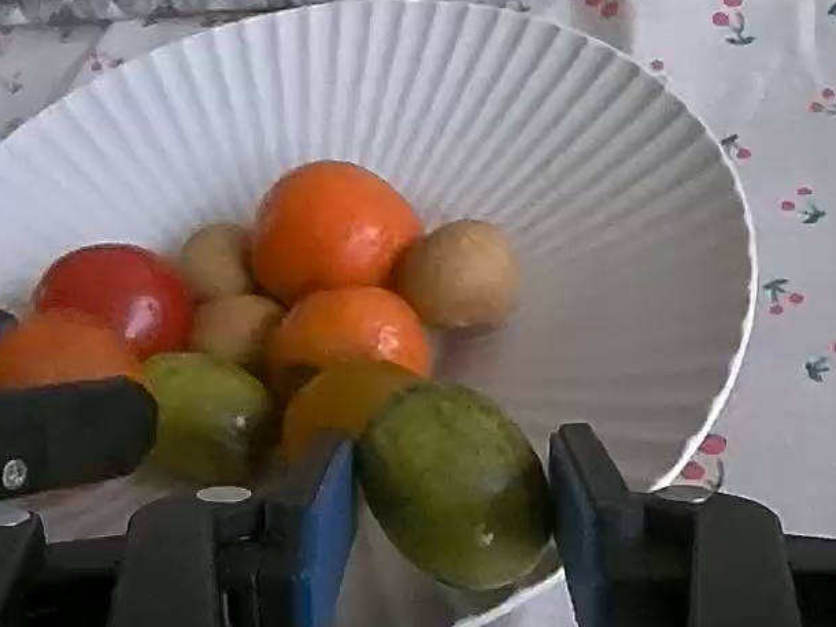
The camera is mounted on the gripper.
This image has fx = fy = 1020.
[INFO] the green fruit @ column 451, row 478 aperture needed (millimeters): 30
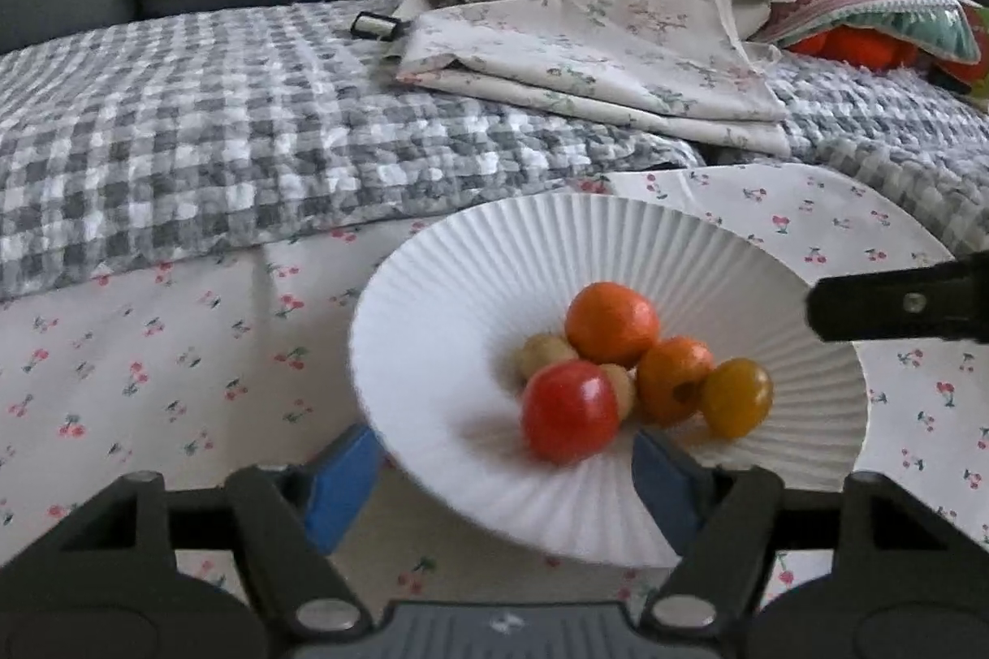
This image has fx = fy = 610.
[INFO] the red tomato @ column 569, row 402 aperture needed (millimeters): 35
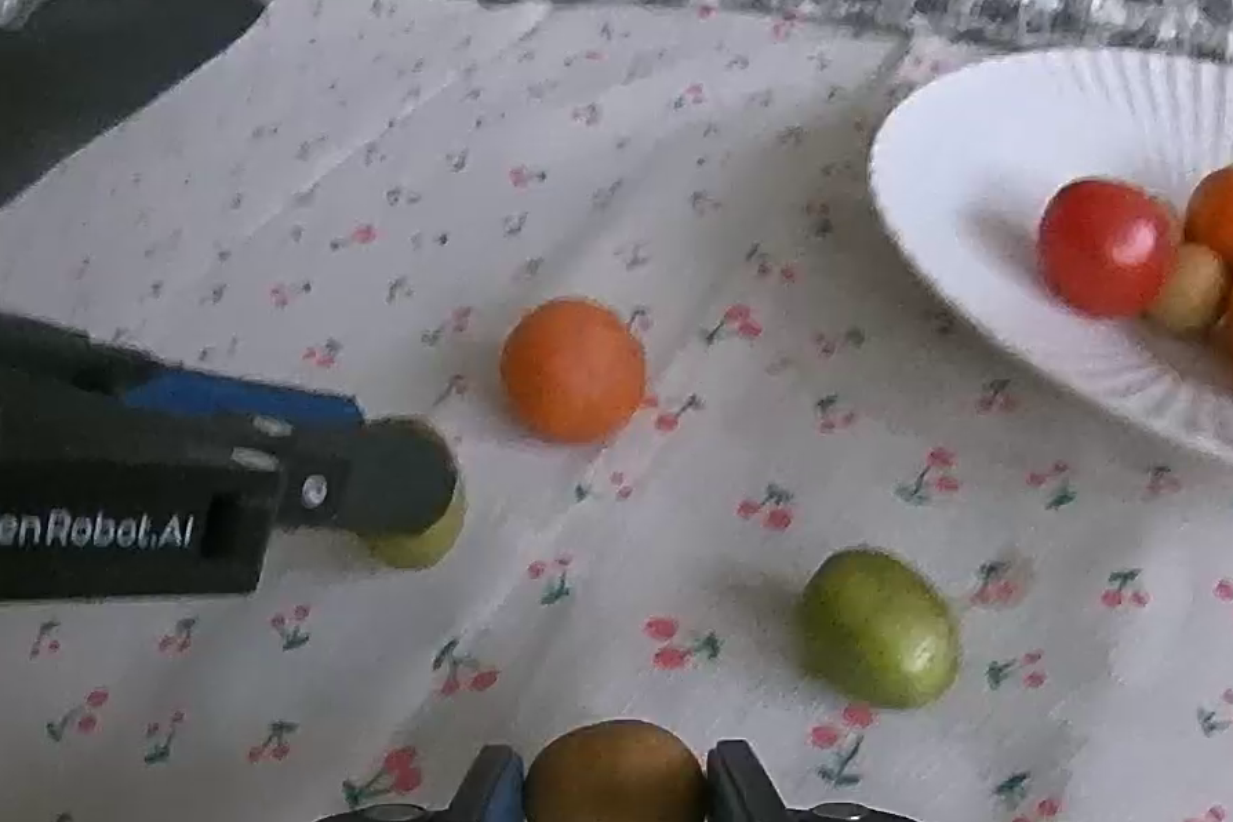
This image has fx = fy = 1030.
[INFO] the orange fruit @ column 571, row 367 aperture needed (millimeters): 36
